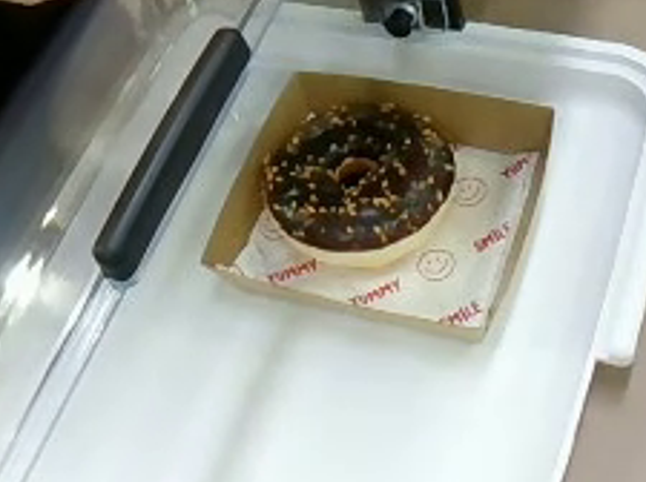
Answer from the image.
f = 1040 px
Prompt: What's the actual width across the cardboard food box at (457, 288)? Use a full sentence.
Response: The true width of the cardboard food box at (457, 288) is 0.146 meters.

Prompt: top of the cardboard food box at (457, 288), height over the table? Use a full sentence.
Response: Measured up from the table, the highest point of the cardboard food box at (457, 288) is at 0.025 meters.

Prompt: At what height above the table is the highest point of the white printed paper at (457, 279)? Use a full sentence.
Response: The top of the white printed paper at (457, 279) is 0.025 meters above the table.

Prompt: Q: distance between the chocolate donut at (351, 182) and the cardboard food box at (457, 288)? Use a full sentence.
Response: In the real scene, the chocolate donut at (351, 182) and the cardboard food box at (457, 288) are separated by 0.072 meters, point to point.

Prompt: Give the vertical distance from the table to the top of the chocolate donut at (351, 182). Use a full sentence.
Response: The top of the chocolate donut at (351, 182) is 0.038 meters above the table.

